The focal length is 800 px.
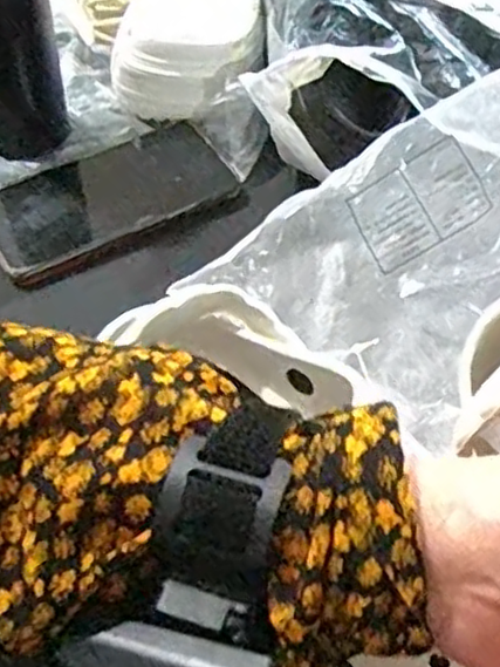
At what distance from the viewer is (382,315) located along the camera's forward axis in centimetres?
48.0

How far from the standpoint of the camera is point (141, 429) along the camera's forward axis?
25.0 centimetres

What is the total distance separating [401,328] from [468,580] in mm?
271

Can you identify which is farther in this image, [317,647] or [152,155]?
[152,155]

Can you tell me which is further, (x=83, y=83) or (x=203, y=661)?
(x=83, y=83)

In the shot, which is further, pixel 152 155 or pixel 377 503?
pixel 152 155

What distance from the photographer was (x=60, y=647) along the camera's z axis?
247 mm

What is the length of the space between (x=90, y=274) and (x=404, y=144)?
213 millimetres

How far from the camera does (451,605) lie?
22.6 centimetres

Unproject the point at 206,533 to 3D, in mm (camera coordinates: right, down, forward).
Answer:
(-12, 57, 238)

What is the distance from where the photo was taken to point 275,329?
38.3 cm

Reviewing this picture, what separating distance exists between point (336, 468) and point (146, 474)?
5.7 centimetres

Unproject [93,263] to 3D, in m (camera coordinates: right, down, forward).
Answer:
(-0.100, -0.045, 0.515)

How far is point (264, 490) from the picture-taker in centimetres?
23.7

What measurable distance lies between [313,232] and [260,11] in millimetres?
199

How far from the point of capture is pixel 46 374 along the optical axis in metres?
0.265

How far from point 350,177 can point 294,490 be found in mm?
283

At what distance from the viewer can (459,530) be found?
0.218 m

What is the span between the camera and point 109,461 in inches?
9.62

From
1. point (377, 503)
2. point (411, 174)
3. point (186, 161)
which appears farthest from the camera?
point (186, 161)

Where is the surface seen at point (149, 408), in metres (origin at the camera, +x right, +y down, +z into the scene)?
(-0.031, 0.023, 0.254)

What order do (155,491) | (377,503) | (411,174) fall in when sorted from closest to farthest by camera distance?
(377,503) < (155,491) < (411,174)

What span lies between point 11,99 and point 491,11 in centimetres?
35.6
